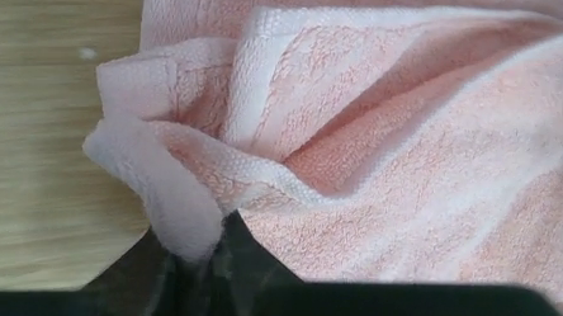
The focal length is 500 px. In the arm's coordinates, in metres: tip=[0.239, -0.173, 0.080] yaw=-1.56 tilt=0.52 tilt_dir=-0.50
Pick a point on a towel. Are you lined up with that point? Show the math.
Towel: pixel (401, 161)
Going straight down, the gripper lands at: (157, 128)
Error right in the picture: about 0.099 m
Error up in the picture: about -0.013 m
Picture right, in the arm's axes = (cos(yaw), sin(yaw)) = (cos(-1.56), sin(-1.56)) = (0.011, -1.000)
Picture up, in the arm's axes = (-sin(yaw), cos(yaw)) = (1.000, 0.011)
Move = error right * picture right + error up * picture up = 0.099 * (0.011, -1.000) + (-0.013) * (1.000, 0.011) = (-0.012, -0.099) m
Goal = tip + move = (0.239, -0.173) + (-0.012, -0.099) = (0.227, -0.272) m
Length of the move = sqrt((-0.012)^2 + (-0.099)^2) = 0.100 m
Lined up (within 0.02 m)? 0.100 >= 0.02, so no
